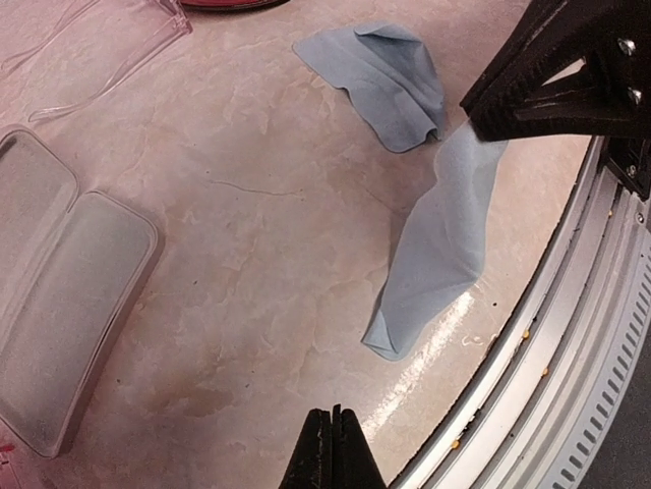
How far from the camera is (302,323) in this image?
0.643ft

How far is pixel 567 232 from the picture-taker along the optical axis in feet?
0.772

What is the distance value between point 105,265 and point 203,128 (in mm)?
111

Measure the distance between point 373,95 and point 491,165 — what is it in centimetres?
14.8

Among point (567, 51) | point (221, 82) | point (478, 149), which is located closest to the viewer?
point (567, 51)

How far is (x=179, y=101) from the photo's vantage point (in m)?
0.232

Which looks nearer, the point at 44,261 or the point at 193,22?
the point at 44,261

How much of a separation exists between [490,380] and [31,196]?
0.300m

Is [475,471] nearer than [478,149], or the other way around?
[478,149]

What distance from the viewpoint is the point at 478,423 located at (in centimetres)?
18.9

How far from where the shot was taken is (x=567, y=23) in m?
0.079

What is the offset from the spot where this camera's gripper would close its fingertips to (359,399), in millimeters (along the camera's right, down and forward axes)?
(17, 35, 92)

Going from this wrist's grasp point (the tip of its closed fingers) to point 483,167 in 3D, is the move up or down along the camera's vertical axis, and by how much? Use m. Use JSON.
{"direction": "up", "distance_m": 0.080}

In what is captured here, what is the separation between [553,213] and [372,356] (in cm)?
17.9

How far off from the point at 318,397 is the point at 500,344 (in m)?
0.118

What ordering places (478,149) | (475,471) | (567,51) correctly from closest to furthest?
(567,51), (478,149), (475,471)

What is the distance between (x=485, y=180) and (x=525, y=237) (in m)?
0.134

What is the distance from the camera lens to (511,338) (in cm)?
20.6

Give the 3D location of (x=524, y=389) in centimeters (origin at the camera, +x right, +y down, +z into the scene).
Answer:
(12.8, 9.3, 19.6)

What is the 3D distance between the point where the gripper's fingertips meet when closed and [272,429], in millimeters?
100

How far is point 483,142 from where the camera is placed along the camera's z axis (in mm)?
119

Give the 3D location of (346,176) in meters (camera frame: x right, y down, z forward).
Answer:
(0.013, -0.044, 0.227)

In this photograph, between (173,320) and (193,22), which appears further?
(193,22)

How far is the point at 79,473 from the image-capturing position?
15.0cm

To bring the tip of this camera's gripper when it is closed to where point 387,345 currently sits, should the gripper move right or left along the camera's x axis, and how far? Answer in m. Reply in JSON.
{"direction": "right", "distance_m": 0.033}

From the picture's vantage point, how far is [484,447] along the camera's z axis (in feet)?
0.597

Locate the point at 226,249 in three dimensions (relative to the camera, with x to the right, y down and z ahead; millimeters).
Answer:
(-58, 2, 204)
